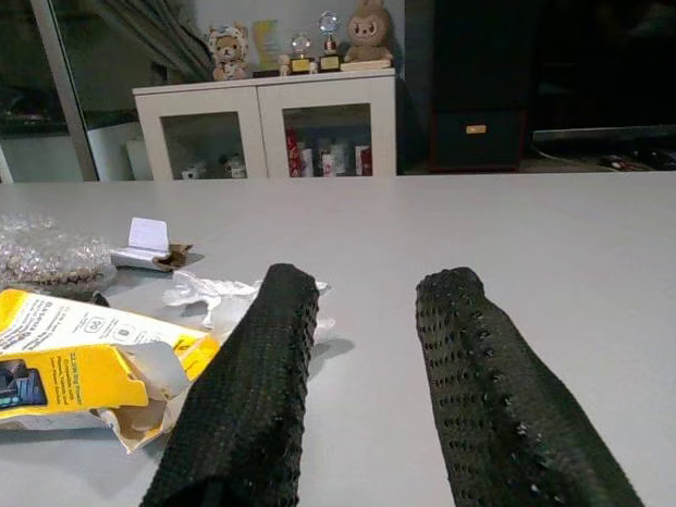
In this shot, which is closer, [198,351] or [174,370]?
[174,370]

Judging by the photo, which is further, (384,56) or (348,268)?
(384,56)

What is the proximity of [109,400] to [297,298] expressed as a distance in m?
0.184

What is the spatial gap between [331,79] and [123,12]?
819 millimetres

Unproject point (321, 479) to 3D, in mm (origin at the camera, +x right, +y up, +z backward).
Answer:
(-8, -110, -214)

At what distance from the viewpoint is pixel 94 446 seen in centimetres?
24.4

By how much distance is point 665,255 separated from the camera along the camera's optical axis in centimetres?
41.6

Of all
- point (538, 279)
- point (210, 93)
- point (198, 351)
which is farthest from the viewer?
point (210, 93)

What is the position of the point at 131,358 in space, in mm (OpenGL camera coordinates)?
(-103, -52, -219)

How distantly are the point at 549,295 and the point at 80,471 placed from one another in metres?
0.343

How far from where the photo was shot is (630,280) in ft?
1.233

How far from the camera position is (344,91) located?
1139mm

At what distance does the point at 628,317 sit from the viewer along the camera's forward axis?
0.325 m

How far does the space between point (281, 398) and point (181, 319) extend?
13.25 inches

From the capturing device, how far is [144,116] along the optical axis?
4.114 feet

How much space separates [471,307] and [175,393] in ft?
0.629

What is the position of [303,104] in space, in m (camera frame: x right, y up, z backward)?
(-0.092, 0.394, -1.170)

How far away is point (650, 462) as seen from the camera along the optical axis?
0.210 meters

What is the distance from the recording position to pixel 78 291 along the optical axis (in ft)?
1.347

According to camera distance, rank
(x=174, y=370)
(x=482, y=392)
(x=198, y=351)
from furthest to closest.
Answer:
1. (x=198, y=351)
2. (x=174, y=370)
3. (x=482, y=392)

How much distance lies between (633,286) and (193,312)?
36.9 centimetres

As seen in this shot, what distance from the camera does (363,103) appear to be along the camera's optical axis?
1152mm
